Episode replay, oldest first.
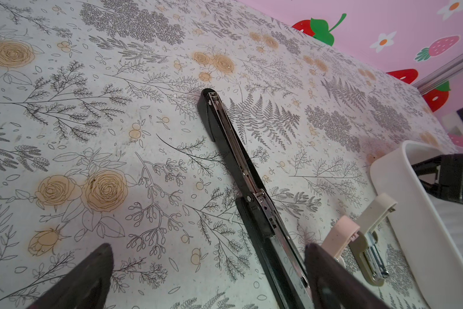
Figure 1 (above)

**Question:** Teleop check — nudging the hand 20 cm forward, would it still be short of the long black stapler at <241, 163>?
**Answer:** no

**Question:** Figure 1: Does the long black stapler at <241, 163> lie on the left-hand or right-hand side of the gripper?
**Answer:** right

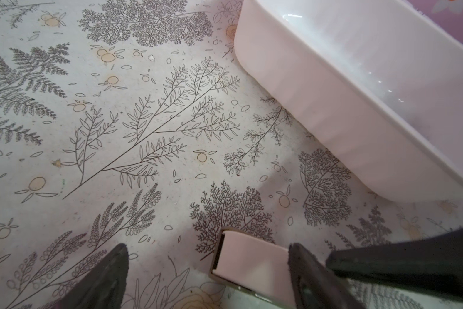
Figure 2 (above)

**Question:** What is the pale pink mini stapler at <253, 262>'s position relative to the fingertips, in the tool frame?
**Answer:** right 2.4 cm; down 1.2 cm; forward 0.5 cm

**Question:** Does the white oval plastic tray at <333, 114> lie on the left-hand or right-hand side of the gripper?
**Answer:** right

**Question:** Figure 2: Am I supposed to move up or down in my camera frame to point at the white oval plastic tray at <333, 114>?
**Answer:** up

